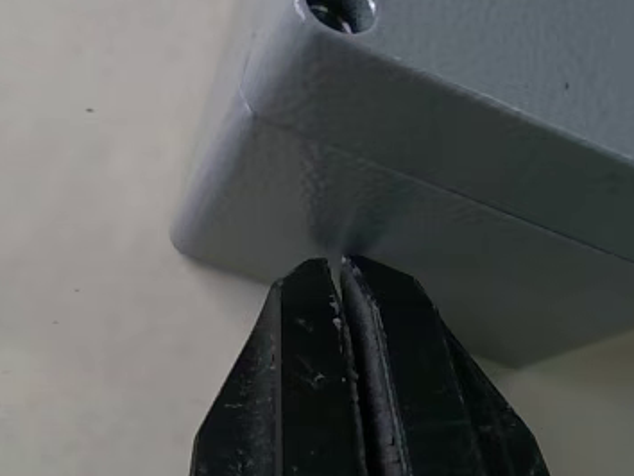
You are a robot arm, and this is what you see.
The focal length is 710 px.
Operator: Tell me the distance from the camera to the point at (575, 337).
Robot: 108 mm
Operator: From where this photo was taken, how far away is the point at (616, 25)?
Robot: 84 mm
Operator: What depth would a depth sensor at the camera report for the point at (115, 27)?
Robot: 127 mm
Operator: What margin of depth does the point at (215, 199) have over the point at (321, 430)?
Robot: 24 mm
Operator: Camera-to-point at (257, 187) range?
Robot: 85 mm
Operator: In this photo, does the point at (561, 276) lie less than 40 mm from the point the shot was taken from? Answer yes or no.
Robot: no
